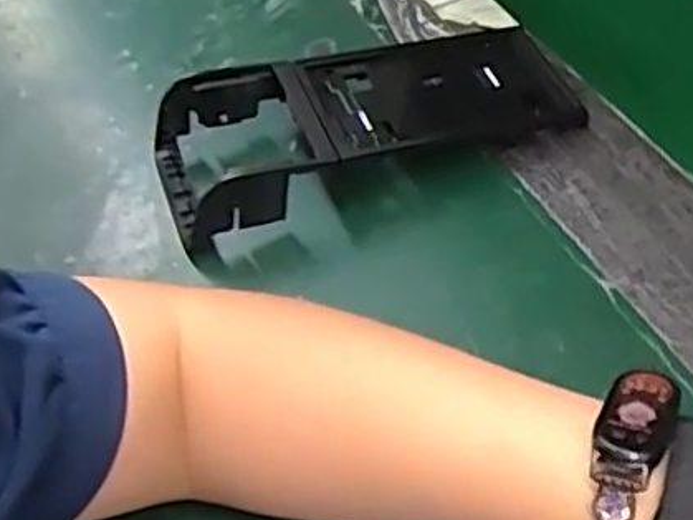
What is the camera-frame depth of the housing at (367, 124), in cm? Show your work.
Edges: (161, 184), (536, 43)
Actual size across the view: about 20.4 cm
Size in the image = sqrt((536 - 161)^2 + (184 - 43)^2) = 401 px
Focal length: about 940 px
Distance = focal length * actual size / size in the image = 940 * 20.4 / 401 = 47.8 cm
